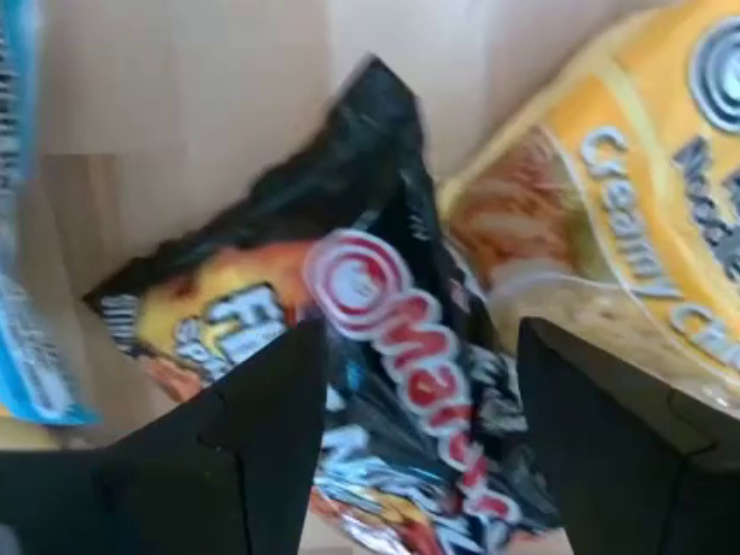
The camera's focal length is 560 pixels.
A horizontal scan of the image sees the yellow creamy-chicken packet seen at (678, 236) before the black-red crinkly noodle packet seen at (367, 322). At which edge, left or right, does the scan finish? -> left
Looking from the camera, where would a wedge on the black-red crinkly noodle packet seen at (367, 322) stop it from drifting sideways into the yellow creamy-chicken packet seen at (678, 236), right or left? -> right
